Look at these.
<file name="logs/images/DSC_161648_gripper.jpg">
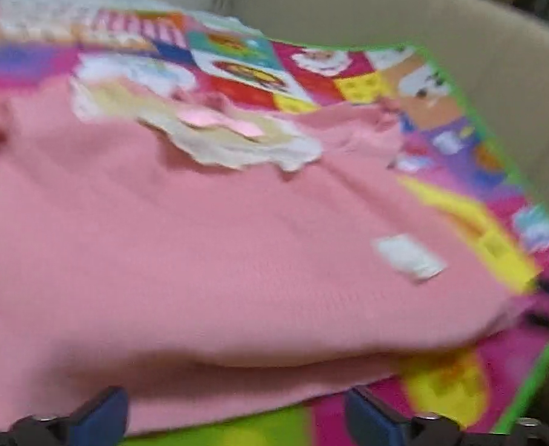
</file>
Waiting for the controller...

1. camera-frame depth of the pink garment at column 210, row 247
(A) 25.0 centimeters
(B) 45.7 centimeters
(A)
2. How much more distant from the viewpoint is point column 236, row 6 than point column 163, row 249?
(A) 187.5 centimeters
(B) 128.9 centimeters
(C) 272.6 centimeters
(B)
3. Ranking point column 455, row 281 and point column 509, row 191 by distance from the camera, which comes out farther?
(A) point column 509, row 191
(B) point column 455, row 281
(A)
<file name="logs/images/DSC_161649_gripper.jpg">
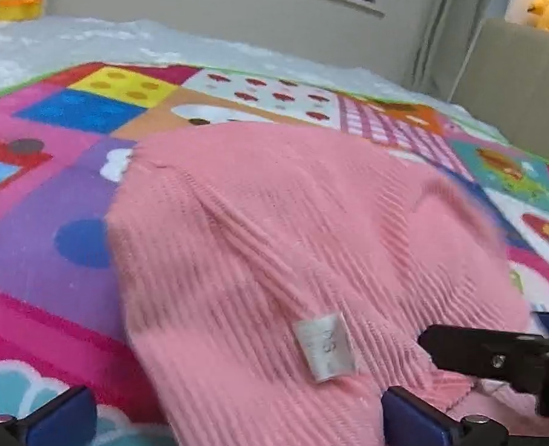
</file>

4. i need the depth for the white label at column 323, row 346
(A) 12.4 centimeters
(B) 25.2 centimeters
(A)
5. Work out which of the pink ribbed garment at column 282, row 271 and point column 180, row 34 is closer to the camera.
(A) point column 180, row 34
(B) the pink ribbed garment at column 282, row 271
(B)
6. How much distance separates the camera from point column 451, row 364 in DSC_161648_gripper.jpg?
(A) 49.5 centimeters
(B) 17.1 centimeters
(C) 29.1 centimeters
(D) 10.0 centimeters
(C)
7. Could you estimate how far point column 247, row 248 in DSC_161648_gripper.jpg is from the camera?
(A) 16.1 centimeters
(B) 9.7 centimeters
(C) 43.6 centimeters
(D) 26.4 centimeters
(D)
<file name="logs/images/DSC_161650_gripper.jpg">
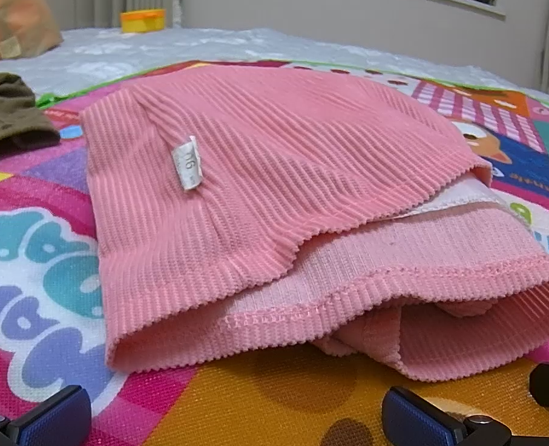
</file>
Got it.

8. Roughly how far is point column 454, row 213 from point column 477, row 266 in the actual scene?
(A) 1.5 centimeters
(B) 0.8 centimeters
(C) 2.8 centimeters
(C)
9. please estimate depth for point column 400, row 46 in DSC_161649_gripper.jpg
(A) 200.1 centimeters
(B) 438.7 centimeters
(A)
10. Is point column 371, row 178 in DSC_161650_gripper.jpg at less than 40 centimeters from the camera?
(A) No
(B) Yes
(B)
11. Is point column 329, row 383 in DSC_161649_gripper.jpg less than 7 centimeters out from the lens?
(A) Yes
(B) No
(B)
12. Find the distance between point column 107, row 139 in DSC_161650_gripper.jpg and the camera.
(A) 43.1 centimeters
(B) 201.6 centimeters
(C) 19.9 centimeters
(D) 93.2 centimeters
(C)
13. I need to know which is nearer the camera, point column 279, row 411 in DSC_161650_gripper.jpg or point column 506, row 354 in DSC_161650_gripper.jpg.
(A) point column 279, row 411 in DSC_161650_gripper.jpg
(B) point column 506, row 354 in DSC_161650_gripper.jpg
(A)
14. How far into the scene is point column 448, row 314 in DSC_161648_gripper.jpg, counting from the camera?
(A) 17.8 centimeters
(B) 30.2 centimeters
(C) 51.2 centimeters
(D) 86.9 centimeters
(B)
